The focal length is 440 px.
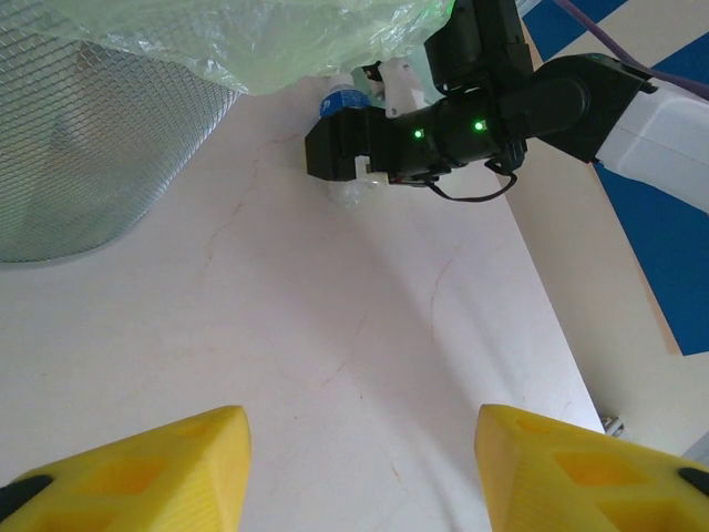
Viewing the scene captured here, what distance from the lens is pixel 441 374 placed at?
49.2cm

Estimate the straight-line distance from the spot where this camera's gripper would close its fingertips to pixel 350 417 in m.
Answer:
0.320

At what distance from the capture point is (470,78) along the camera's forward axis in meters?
0.331

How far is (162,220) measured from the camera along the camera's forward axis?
35.4cm

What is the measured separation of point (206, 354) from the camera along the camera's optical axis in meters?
0.336

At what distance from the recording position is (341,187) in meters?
0.485

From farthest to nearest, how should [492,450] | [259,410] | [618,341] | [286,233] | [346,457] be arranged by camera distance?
[618,341] → [286,233] → [346,457] → [259,410] → [492,450]

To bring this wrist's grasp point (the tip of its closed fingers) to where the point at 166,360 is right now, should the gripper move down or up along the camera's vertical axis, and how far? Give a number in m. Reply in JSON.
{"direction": "down", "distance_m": 0.035}

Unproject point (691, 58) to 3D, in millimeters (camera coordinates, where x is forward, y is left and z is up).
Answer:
(610, -476, 293)

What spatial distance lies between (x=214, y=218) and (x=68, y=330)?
0.478ft

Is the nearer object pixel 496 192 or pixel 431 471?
pixel 431 471

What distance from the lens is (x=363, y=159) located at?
42.0 centimetres

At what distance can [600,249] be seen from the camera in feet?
2.352

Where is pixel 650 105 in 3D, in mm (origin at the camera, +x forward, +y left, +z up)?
(268, -184, 99)

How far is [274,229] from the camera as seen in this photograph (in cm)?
42.0

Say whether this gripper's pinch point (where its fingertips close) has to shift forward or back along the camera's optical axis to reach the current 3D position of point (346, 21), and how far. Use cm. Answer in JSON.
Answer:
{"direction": "forward", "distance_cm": 4.3}

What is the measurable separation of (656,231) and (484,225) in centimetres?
26.0

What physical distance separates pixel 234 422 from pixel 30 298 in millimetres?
270

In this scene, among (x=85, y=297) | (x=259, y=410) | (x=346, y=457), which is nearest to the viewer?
(x=85, y=297)

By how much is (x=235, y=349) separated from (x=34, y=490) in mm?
299

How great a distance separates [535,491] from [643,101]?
0.954 ft

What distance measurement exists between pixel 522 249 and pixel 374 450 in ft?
1.500

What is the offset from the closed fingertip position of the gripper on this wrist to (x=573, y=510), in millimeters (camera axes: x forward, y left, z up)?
(-39, -26, 4)

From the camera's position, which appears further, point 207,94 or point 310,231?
point 310,231

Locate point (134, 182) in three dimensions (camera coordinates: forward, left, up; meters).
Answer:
(0.241, 0.123, 0.046)

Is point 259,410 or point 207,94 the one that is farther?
point 259,410

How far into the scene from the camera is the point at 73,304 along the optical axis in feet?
0.962
